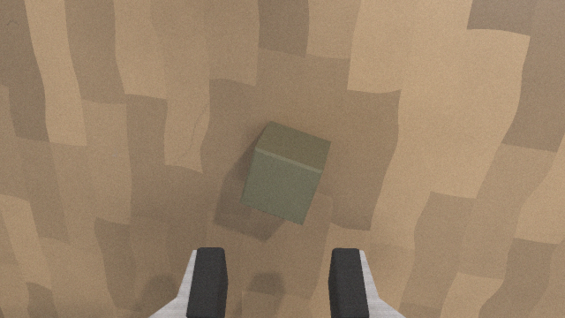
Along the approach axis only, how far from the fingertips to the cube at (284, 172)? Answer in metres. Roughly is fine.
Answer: 0.02 metres
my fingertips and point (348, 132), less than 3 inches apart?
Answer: Yes
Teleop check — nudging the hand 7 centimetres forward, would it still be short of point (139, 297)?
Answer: No
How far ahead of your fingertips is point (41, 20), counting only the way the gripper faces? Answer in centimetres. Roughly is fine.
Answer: 7 centimetres
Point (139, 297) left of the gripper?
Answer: Yes
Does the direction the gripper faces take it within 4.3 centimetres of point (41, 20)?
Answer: No
